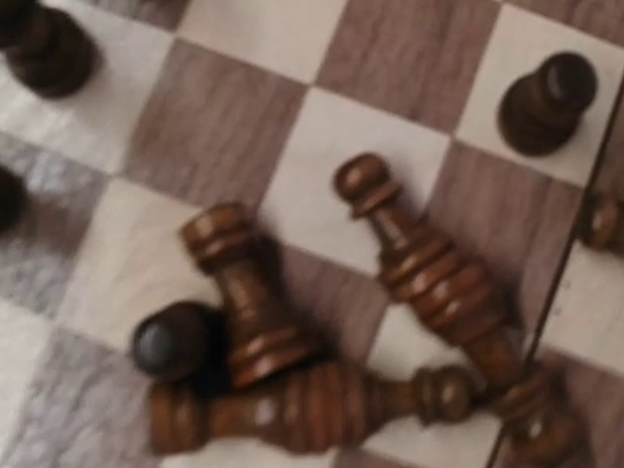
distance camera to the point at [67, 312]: 15.4 cm
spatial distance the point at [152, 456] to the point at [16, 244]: 4.9 cm
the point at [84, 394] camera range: 15.2 cm
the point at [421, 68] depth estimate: 15.7 cm
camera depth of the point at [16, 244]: 15.6 cm
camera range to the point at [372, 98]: 15.7 cm
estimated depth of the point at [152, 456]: 15.0 cm
